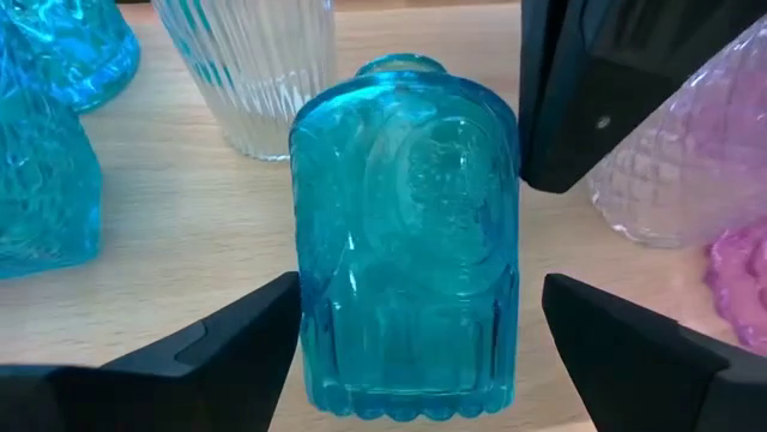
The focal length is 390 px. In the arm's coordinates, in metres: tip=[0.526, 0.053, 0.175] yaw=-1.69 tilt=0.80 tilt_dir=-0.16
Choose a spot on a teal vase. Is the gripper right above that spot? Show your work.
Teal vase: pixel (405, 240)
Where the gripper would land: (422, 287)
Offset right in the image ≈ -0.007 m
Offset up in the image ≈ 0.002 m
Image right, in the arm's axes = (cos(yaw), sin(yaw)) = (cos(-1.69), sin(-1.69)) = (-0.119, -0.993)
Image up, in the arm's axes = (-sin(yaw), cos(yaw)) = (0.993, -0.119)
Move = offset right × image right + offset up × image up = -0.007 × (-0.119, -0.993) + 0.002 × (0.993, -0.119) = (0.003, 0.007) m
Goal = tip + move = (0.526, 0.053) + (0.003, 0.007) = (0.529, 0.060) m
Length of the move = √(0.003² + 0.007²) = 0.008 m
Lined up (within 0.02 m)? 0.008 < 0.02, so yes
